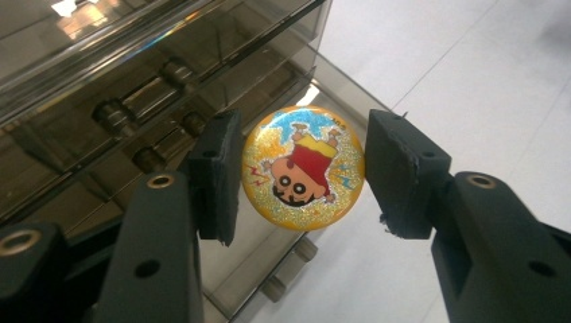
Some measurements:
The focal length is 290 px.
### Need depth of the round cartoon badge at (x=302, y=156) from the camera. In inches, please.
Approximately 3.6 in.

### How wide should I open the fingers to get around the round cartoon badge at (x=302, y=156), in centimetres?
That'd be about 3.9 cm.

